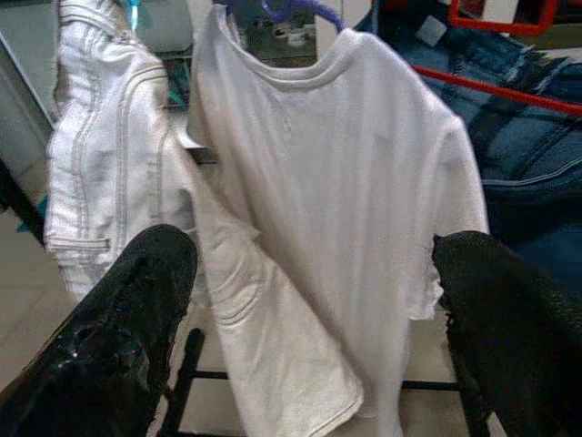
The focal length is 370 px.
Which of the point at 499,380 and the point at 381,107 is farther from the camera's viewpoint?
the point at 381,107

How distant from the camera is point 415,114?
0.226 m

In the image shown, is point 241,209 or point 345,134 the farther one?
point 241,209

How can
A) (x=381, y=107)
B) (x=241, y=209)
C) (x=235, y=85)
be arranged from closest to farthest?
1. (x=381, y=107)
2. (x=235, y=85)
3. (x=241, y=209)

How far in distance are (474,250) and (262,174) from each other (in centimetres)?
36.9

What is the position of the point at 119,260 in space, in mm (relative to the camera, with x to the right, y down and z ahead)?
(-36, 10, 77)

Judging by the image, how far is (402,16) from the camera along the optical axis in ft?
1.103

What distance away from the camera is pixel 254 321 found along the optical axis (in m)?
0.316

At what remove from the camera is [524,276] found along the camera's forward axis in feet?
0.231

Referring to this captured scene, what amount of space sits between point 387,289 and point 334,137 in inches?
5.92

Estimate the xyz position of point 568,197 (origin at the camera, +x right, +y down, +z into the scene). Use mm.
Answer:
(190, -12, 252)

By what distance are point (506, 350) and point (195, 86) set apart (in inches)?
17.32

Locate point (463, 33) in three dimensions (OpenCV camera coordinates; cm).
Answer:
(14.9, -15.8, 32.0)

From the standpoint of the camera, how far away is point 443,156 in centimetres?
22.2

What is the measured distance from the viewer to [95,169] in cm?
28.0

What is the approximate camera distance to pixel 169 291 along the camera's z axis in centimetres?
8.1

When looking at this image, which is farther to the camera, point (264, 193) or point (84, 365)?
point (264, 193)

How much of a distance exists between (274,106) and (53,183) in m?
0.201

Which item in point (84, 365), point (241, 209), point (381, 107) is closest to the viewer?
point (84, 365)

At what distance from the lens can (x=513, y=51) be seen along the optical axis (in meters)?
0.306

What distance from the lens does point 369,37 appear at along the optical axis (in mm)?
228

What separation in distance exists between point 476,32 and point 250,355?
34.4 centimetres

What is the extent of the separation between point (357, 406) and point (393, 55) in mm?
371
